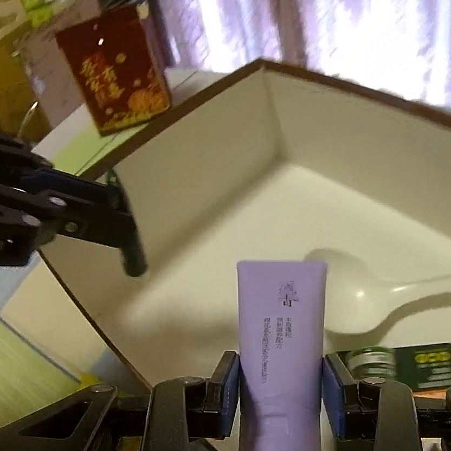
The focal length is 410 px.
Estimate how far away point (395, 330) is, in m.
0.287
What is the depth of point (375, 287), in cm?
29.4
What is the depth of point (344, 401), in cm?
10.1
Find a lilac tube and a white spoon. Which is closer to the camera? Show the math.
Lilac tube: at (279, 295), depth ≈ 13.3 cm
White spoon: at (361, 300), depth ≈ 29.0 cm
Comparison: 13.3 < 29.0
Answer: lilac tube
